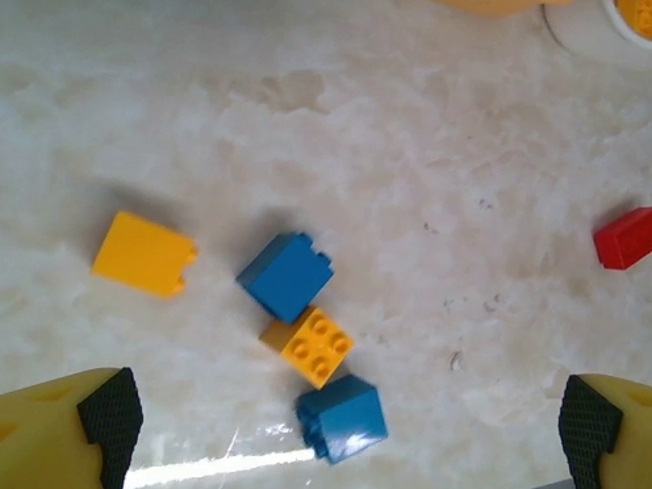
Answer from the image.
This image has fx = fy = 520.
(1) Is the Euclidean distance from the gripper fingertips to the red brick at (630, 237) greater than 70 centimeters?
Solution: nope
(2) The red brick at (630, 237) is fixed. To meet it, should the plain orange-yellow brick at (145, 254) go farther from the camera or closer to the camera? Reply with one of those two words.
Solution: farther
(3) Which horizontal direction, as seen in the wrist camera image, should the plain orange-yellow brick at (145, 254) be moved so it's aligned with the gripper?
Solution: right
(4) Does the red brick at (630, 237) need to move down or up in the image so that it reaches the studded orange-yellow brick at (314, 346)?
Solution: down
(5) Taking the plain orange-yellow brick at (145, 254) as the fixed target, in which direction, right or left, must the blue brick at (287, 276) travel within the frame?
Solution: left
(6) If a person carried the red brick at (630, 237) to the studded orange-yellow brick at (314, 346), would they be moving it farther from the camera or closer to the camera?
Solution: closer
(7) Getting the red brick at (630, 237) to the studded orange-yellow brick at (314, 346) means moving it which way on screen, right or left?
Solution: left
